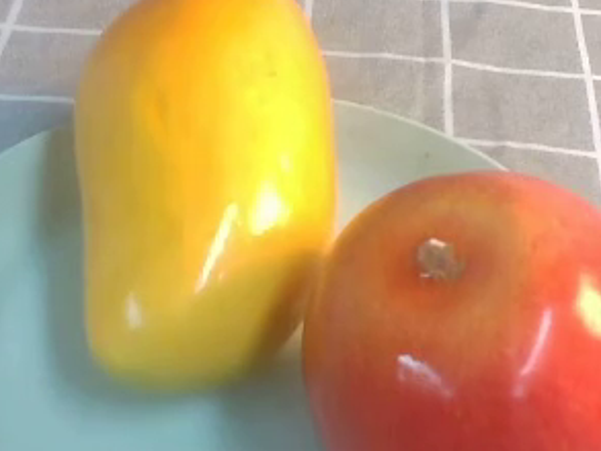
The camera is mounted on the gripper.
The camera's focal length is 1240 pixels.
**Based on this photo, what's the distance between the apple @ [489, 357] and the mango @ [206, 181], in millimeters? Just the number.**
86

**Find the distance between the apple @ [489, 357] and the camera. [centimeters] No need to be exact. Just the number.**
24

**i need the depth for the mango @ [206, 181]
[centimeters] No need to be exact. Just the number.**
29

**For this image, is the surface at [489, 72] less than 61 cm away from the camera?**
yes

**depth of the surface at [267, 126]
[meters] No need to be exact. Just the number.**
0.30

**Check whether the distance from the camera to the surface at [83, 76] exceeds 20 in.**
no

